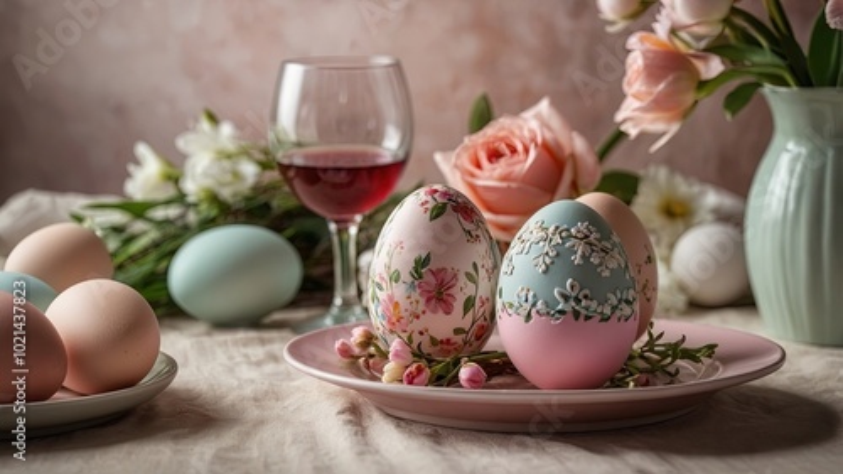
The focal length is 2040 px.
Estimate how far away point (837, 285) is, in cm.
98.2
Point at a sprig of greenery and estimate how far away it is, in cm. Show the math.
Pixel: (629, 377)
Opposite edges: (363, 366), (714, 353)
Size in the image = √((714 − 363)² + (366 − 353)²) = 351 px
Actual size ≈ 14.6 cm
Distance = focal length × actual size ÷ size in the image = 2040 × 14.6 ÷ 351 = 84.9 cm
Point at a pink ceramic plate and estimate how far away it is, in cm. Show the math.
Pixel: (550, 402)
Opposite edges: (297, 368), (783, 361)
Size in the image = √((783 − 297)² + (368 − 361)²) = 486 px
Actual size ≈ 19.3 cm
Distance = focal length × actual size ÷ size in the image = 2040 × 19.3 ÷ 486 = 81.0 cm
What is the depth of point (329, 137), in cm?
104.3
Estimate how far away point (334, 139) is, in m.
1.04
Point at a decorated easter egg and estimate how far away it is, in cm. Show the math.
Pixel: (567, 299)
Opposite edges: (563, 199), (569, 387)
Size in the image = √((569 − 563)² + (387 − 199)²) = 188 px
Actual size ≈ 7.4 cm
Distance = focal length × actual size ÷ size in the image = 2040 × 7.4 ÷ 188 = 80.3 cm
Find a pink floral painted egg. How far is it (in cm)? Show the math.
Pixel: (434, 275)
Opposite edges: (434, 356), (435, 184)
Size in the image = √((435 − 434)² + (356 − 184)²) = 172 px
Actual size ≈ 7.1 cm
Distance = focal length × actual size ÷ size in the image = 2040 × 7.1 ÷ 172 = 84.2 cm
